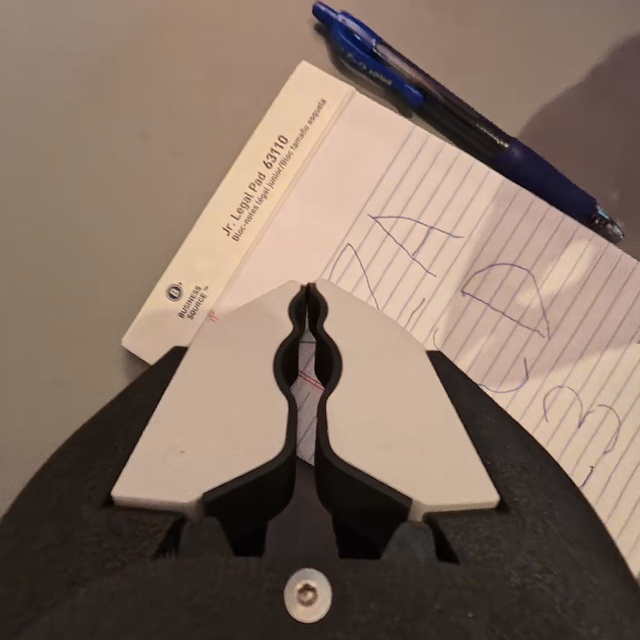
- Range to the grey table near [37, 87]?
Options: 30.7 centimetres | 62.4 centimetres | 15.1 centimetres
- 15.1 centimetres
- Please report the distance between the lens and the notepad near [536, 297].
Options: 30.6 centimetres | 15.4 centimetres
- 15.4 centimetres
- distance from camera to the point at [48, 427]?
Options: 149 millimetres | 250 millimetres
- 149 millimetres
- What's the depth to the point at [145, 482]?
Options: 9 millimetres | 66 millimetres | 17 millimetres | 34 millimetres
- 66 millimetres
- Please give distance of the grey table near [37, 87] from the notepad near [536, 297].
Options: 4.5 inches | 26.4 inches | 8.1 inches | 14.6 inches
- 8.1 inches
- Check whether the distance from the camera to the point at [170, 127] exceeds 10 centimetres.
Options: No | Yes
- Yes
